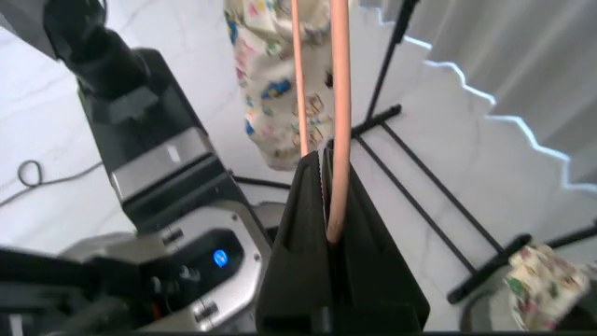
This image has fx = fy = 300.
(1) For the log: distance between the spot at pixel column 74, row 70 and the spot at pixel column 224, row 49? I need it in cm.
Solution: I get 121.2 centimetres.
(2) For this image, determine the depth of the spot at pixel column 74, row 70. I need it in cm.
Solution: 42.7 centimetres from the camera.
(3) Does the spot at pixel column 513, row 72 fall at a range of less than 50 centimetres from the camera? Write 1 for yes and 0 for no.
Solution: 0
